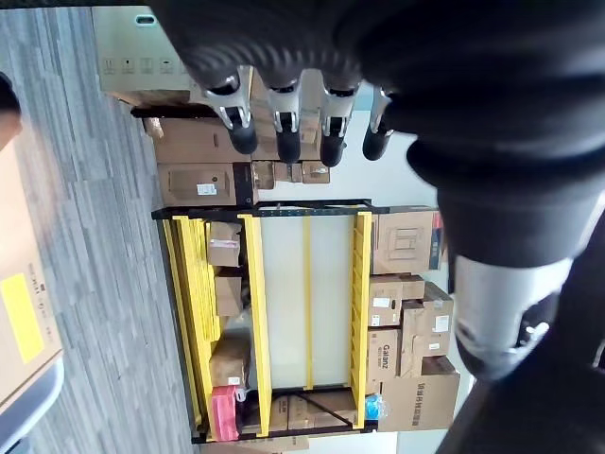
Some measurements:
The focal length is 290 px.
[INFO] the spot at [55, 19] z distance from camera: 1.1 metres
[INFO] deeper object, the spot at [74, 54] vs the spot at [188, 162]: the spot at [188, 162]
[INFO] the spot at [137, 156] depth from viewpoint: 1.6 metres
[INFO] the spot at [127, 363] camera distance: 1.5 metres
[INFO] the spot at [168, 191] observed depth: 1.8 metres
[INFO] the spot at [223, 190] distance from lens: 1.8 metres
